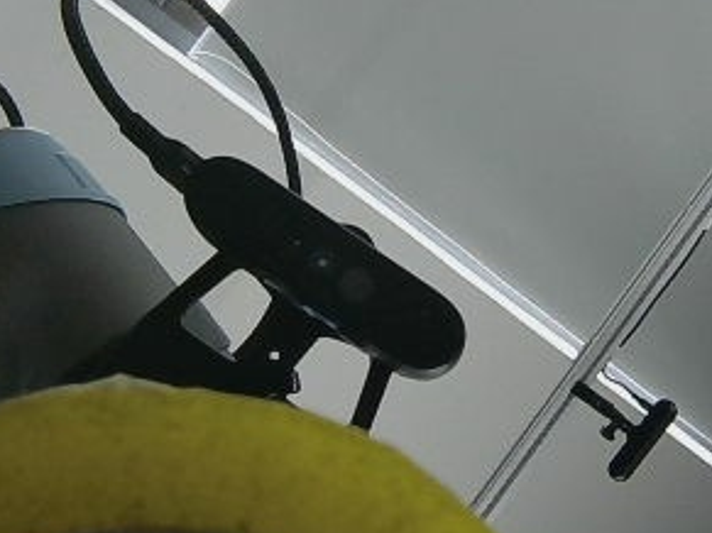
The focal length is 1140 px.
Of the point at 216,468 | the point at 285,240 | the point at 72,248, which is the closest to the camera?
the point at 216,468

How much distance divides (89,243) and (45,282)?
0.022 m

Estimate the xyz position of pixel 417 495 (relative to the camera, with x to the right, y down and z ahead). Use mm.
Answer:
(6, 23, 113)

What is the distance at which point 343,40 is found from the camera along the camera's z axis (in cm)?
266.8

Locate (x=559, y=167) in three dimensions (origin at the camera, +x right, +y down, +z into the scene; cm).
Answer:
(50.0, -24.4, 276.2)

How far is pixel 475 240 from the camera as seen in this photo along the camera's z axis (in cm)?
277.8

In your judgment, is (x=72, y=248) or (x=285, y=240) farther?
(x=72, y=248)

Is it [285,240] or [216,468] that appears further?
[285,240]

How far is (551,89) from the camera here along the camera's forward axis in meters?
2.724

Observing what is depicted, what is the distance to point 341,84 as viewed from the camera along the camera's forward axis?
2.685 metres

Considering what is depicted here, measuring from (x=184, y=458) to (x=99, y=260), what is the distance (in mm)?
297

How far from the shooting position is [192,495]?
0.365ft

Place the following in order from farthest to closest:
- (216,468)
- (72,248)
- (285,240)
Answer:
(72,248) → (285,240) → (216,468)

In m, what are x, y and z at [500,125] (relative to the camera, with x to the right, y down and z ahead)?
(0.350, -0.342, 2.730)

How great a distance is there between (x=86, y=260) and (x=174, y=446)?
0.967ft

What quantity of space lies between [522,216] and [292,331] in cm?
249.3

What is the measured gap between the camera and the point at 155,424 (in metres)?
0.113

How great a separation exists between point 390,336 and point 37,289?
0.144 m

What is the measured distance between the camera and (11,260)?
0.394m

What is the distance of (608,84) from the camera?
273.5cm

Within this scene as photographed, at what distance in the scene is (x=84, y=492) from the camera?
11.1cm

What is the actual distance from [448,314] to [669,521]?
9.266 ft
